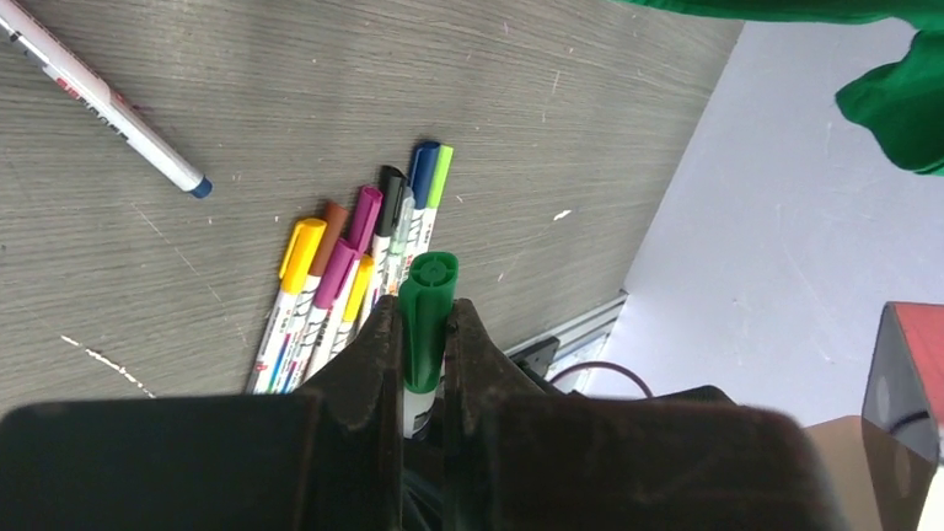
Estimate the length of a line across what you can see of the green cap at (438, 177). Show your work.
Physical span ~ 4.0 cm
Opposite edges: (431, 208), (447, 146)
Span in pixels = sqrt((447 - 431)**2 + (208 - 146)**2) = 64 px
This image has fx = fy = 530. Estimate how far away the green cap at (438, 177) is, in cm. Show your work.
Depth = focal length * physical span / span in pixels = 530 * 4.0 / 64 = 33.1 cm
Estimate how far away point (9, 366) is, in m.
0.204
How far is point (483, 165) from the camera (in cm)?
37.1
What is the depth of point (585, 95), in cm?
42.8
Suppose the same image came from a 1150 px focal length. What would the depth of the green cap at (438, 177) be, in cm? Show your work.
Depth = focal length * physical span / span in pixels = 1150 * 4.0 / 64 = 71.9 cm
